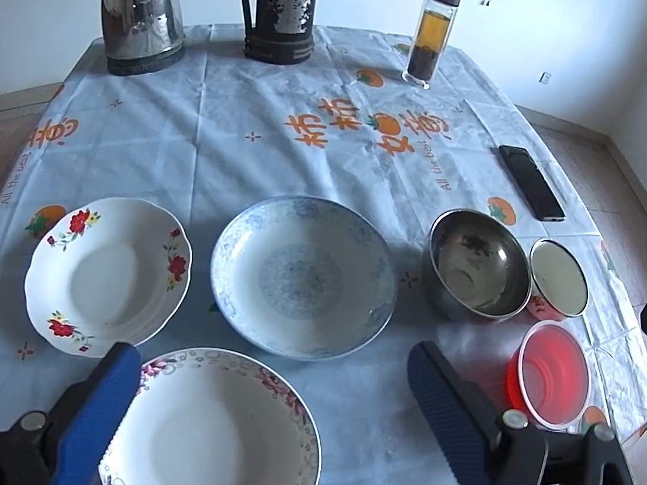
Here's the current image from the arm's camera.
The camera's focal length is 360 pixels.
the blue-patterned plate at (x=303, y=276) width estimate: 18 cm.
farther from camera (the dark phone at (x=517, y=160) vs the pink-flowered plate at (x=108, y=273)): The dark phone.
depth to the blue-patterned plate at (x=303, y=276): 35 cm.
